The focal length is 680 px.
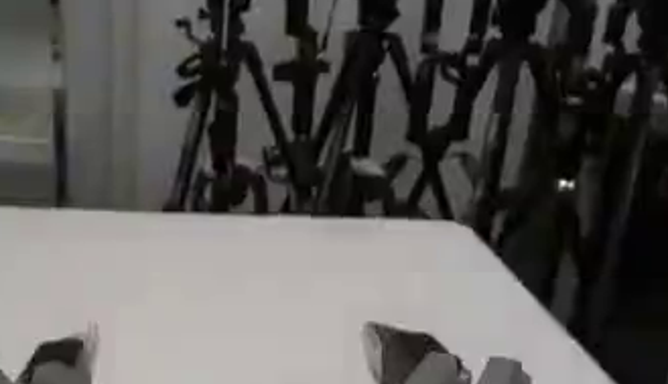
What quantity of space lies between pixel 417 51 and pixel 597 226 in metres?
0.564

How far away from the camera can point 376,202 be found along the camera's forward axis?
1.378 metres

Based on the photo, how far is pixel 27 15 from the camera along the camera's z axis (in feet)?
4.260

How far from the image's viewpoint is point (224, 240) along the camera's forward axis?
597mm

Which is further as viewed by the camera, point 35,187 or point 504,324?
point 35,187

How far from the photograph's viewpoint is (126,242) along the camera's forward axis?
569mm

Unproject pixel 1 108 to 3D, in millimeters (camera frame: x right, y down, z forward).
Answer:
(-632, -159, 1198)

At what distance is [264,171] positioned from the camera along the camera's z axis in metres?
1.232

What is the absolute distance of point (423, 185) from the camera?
1.530 metres

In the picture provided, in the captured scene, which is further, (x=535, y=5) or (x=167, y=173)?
(x=167, y=173)

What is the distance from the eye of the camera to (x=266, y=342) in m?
0.451

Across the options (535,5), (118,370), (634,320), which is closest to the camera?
(118,370)

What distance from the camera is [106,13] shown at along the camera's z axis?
1.383m

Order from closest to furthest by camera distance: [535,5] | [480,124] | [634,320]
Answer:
[535,5] → [634,320] → [480,124]

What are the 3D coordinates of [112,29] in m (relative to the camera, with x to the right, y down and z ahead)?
(-0.482, -0.354, 1.414)

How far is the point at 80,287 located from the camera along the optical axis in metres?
0.486

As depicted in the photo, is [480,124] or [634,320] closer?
[634,320]

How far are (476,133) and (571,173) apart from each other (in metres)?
0.442

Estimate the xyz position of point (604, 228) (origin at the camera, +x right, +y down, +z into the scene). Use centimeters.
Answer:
(49.0, 6.9, 133.9)

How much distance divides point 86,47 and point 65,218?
0.878 meters

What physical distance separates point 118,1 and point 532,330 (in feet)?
4.166

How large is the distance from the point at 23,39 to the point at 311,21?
2.036ft

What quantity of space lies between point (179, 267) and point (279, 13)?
44.82 inches
